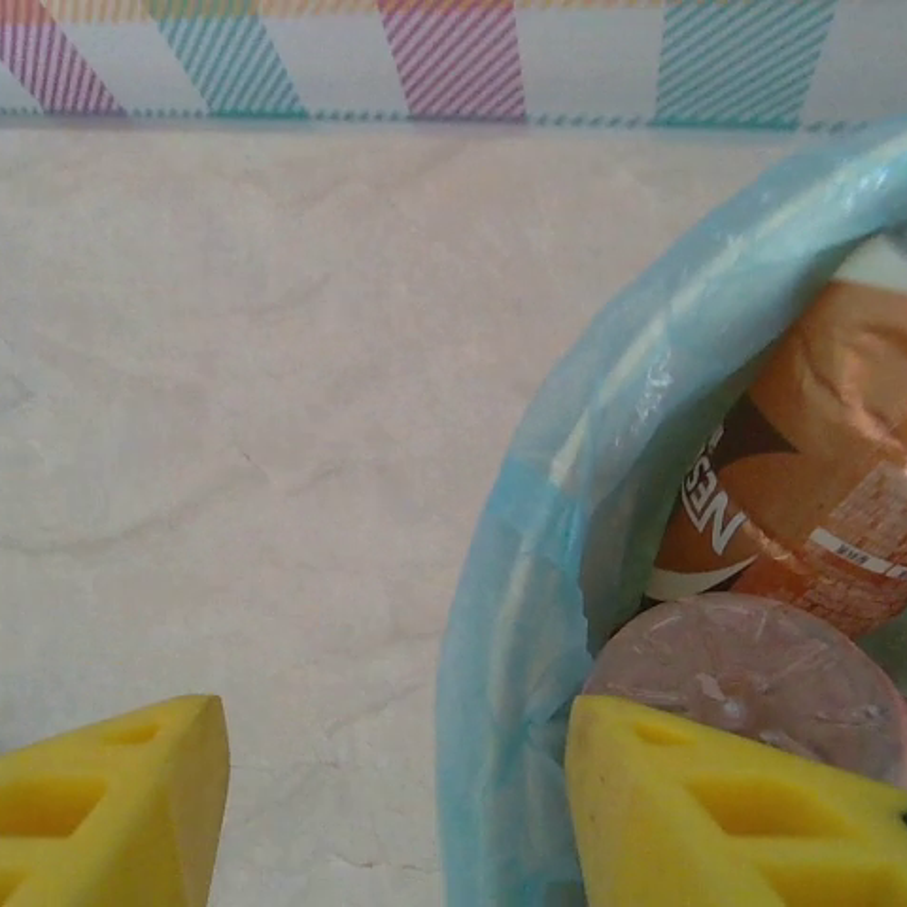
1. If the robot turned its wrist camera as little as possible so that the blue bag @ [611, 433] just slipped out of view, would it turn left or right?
left
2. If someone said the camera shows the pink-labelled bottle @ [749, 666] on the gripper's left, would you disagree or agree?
disagree
